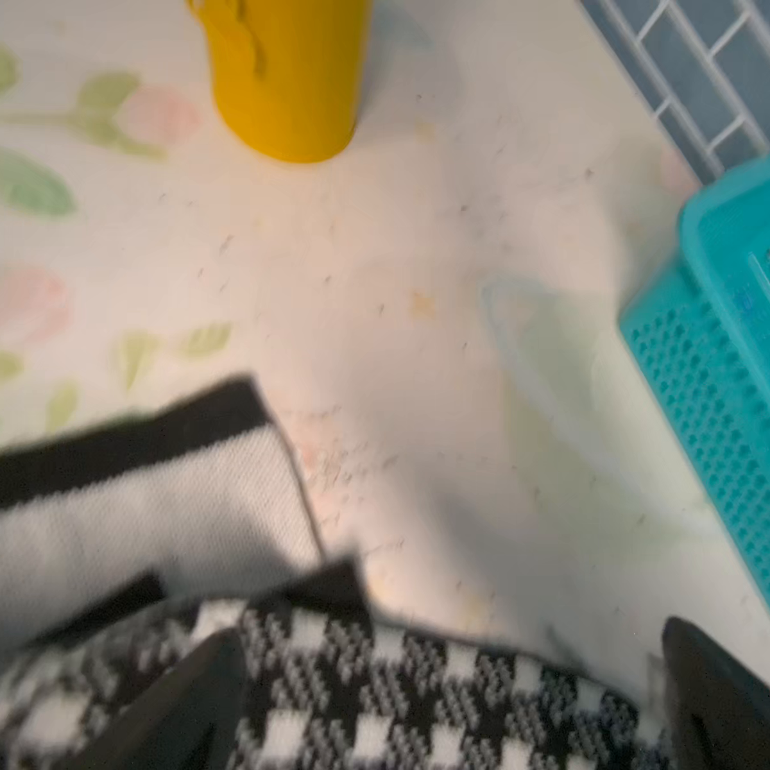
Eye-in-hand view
How far is it, along the gripper's heading, from the fingertips to the yellow pencil cup at [287, 49]?
a) 8.2 inches b) 19.1 inches c) 5.4 inches d) 12.5 inches

a) 8.2 inches

I'm trying to aim at the yellow pencil cup at [287, 49] — tell me the sideways and up/down shift.
a) right 3.1 inches, up 5.4 inches b) right 3.1 inches, down 5.4 inches c) left 3.1 inches, down 5.4 inches d) left 3.1 inches, up 5.4 inches

d) left 3.1 inches, up 5.4 inches

